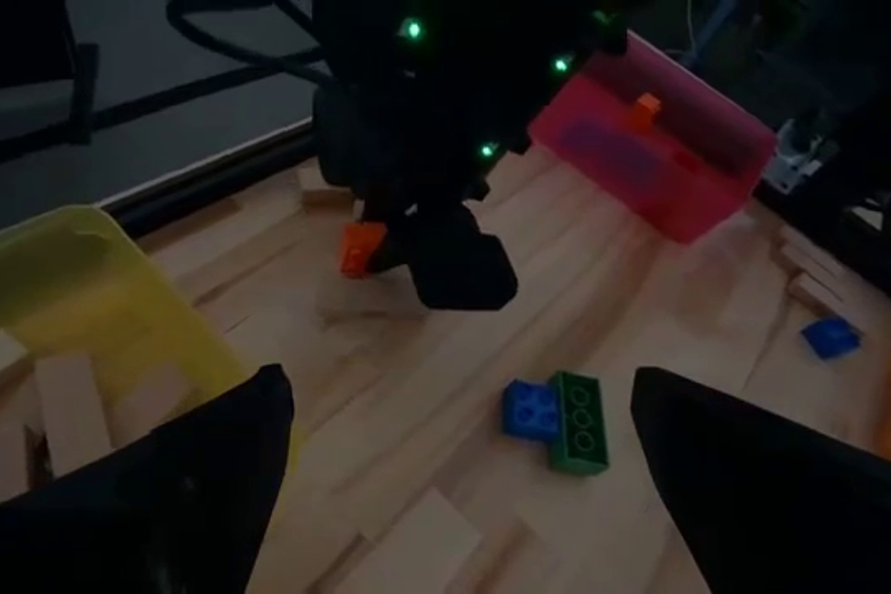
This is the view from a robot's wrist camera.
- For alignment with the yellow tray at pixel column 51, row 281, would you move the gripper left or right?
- Left.
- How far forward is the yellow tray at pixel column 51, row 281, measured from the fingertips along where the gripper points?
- 19.2 centimeters.
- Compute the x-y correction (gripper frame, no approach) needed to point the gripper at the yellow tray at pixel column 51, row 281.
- Left 22.3 centimeters, down 3.7 centimeters.
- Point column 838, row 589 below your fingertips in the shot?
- Yes.
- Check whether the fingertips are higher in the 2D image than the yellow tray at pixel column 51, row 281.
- No.
